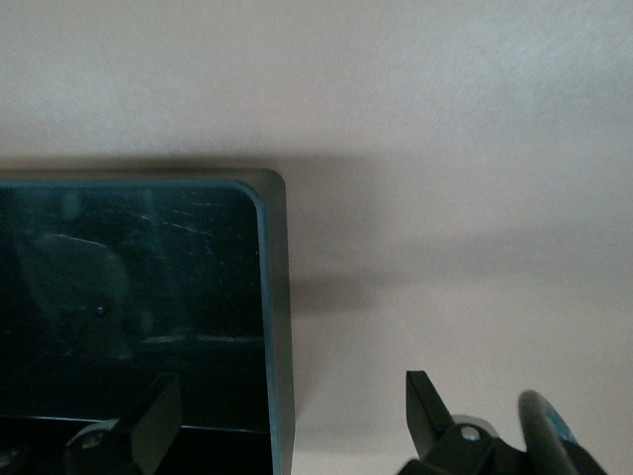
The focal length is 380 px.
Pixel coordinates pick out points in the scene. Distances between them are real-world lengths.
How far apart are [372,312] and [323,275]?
0.148 feet

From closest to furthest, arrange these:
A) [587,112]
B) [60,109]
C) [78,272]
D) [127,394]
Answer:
1. [587,112]
2. [60,109]
3. [78,272]
4. [127,394]

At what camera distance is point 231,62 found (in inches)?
9.28

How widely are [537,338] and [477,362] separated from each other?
0.05 metres

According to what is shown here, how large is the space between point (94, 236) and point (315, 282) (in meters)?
0.16

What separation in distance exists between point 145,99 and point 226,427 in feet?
0.82

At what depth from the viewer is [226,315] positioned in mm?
275

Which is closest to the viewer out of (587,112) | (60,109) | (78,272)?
(587,112)

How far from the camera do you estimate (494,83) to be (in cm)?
22.7

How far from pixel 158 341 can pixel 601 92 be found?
0.34 metres

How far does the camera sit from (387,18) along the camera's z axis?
0.727ft

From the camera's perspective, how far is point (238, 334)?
0.28 meters

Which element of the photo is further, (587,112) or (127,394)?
(127,394)

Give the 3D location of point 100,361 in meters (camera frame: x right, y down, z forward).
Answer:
(-0.170, 0.096, 0.296)

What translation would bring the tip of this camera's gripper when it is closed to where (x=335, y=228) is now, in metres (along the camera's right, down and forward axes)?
(0.022, -0.067, 0.099)

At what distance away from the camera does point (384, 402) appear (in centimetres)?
30.3

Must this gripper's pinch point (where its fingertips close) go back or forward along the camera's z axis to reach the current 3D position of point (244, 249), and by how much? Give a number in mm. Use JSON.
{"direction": "forward", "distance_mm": 94}

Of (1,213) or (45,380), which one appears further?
(45,380)

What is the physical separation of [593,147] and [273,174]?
0.20 metres

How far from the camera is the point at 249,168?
250 millimetres

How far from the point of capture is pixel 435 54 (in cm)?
22.5

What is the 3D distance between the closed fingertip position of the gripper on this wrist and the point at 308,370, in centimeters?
14.4

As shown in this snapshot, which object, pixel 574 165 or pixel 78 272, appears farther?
pixel 78 272

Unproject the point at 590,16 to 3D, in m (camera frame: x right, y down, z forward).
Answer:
(0.151, -0.124, 0.212)

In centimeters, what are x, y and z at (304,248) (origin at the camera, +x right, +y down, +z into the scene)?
(-1.0, 0.7, 26.9)

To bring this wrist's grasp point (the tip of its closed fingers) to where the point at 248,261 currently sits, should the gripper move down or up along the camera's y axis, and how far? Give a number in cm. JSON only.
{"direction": "up", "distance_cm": 4.4}

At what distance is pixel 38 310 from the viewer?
28.8 cm
